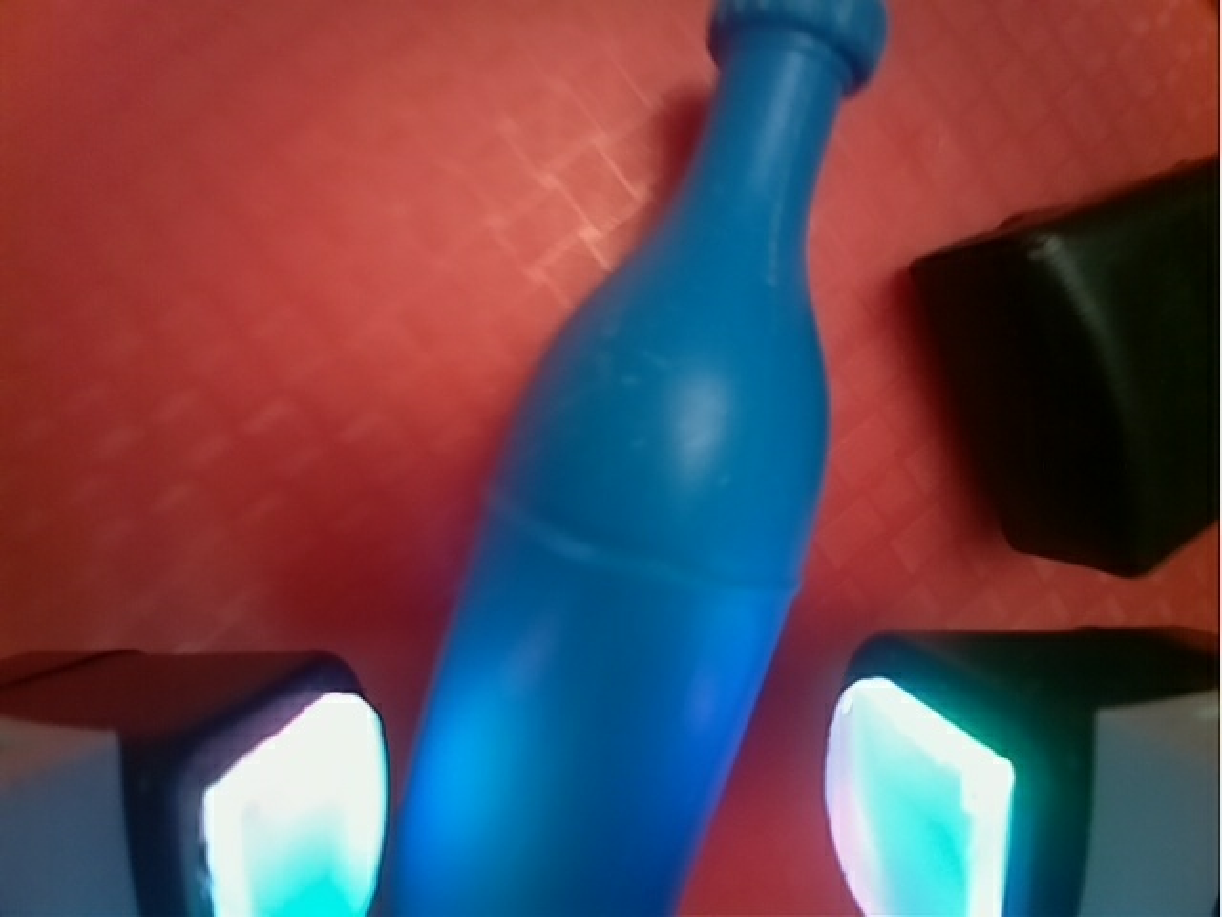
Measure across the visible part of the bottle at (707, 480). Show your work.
True size ≈ 2.9 cm
Edge pixels: (518, 420), (815, 515)
Size in the image = √((815 - 518)² + (515 - 420)²) = 312 px
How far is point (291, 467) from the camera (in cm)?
7.7
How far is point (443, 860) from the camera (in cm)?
6.0
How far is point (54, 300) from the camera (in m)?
0.071
